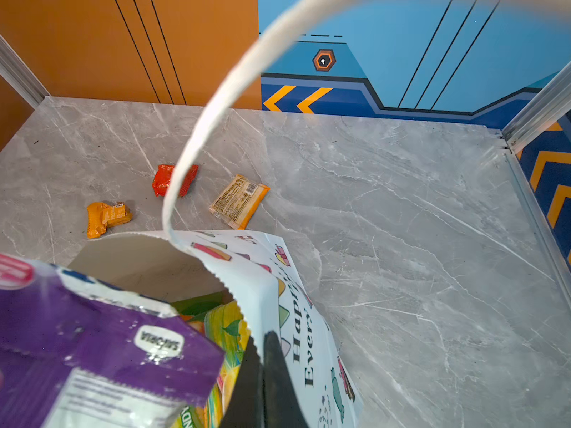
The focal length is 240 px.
What's the distance to the point at (350,189) from the camera position?
(A) 13.6cm
(B) 25.8cm
(C) 49.1cm
(C) 49.1cm
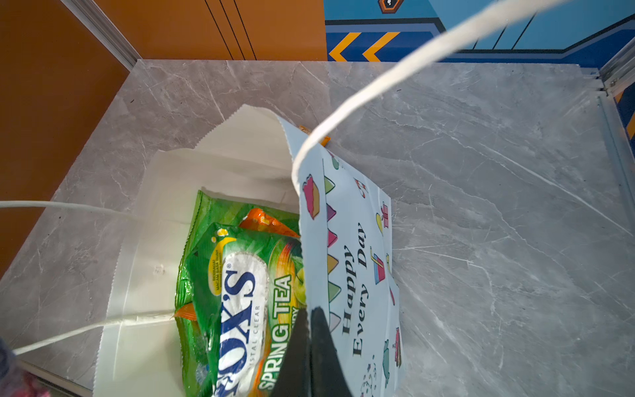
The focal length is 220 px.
What's the distance to the point at (275,106) from the camera position?
(A) 112.9cm
(B) 52.7cm
(B) 52.7cm
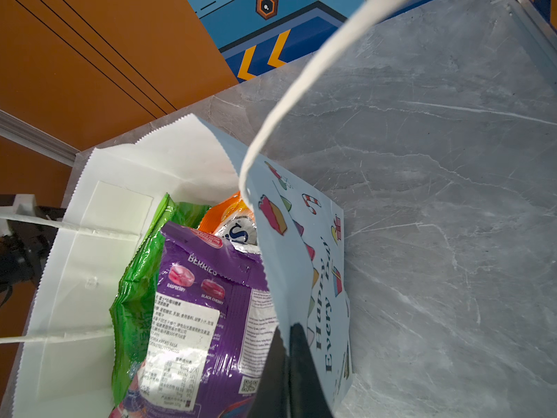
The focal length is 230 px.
What's the distance to the point at (67,363) from the camera position?
(A) 41.8cm
(B) 9.0cm
(C) 90.0cm
(D) 19.4cm
(D) 19.4cm
